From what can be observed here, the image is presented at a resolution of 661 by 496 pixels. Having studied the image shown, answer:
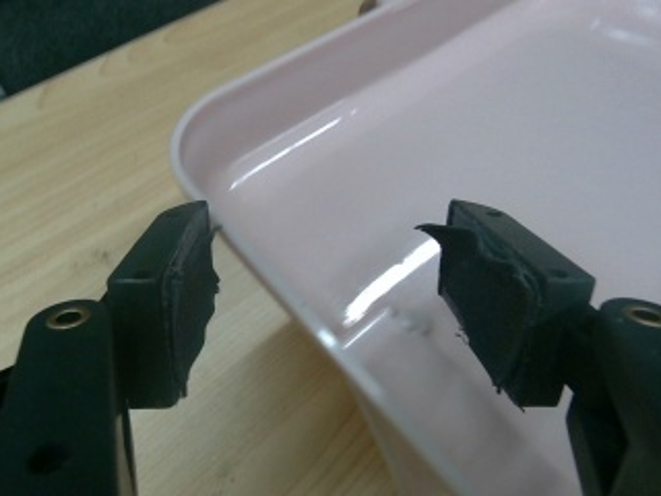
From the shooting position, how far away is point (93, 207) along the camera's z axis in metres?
0.221

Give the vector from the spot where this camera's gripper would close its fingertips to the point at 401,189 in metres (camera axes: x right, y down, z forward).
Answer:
(0.029, -0.017, 0.061)

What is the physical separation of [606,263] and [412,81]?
0.333 feet

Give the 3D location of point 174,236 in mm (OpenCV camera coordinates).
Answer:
(-32, -2, 89)

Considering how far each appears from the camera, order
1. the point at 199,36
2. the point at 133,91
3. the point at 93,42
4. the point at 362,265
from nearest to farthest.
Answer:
1. the point at 362,265
2. the point at 133,91
3. the point at 199,36
4. the point at 93,42

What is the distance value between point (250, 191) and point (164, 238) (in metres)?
0.074

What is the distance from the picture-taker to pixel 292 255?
151 millimetres

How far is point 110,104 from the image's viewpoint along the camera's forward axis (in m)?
0.256

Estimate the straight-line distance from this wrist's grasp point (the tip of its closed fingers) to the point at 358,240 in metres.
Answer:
0.052

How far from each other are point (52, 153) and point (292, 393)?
183 millimetres

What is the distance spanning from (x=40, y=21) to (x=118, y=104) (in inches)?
53.13

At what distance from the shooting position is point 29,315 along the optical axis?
0.191 meters

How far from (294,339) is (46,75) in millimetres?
1306

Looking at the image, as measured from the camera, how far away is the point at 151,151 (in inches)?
9.51

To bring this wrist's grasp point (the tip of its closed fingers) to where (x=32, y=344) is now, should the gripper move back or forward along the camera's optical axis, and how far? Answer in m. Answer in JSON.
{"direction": "back", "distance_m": 0.046}

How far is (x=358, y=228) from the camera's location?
16.0 cm

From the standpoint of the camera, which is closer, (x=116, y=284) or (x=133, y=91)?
(x=116, y=284)

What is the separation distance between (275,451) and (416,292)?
86 mm

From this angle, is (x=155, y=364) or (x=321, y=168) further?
(x=321, y=168)

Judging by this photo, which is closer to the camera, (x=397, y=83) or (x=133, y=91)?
(x=397, y=83)

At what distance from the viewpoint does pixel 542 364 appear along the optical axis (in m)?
0.084

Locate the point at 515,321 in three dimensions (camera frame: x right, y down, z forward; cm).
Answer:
(3.4, 1.4, 8.6)

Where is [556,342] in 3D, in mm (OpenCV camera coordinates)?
(40, 17, 82)

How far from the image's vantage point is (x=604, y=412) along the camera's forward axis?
0.241 feet

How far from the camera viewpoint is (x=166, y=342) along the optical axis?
7.6 cm

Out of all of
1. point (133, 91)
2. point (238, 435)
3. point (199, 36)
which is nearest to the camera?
point (238, 435)

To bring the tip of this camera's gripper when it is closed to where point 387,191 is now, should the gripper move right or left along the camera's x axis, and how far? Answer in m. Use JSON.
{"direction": "right", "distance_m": 0.024}
